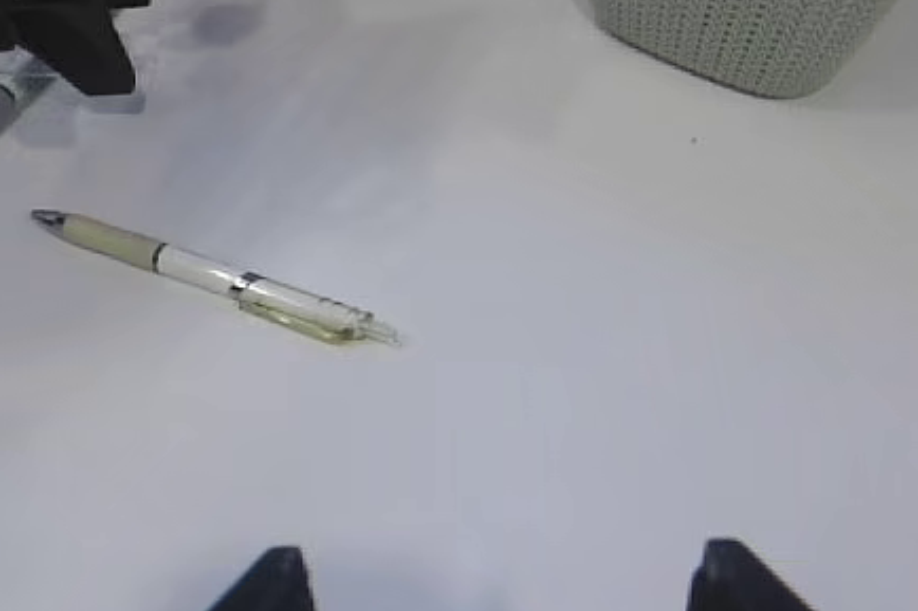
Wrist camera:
Relative to the end effector, the basket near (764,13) falls on the right.
Looking down the gripper's axis, the fingertips are behind the basket by 356 millimeters.
The vertical component of the basket's offset from the gripper axis, in the wrist image, is 22 millimeters up.
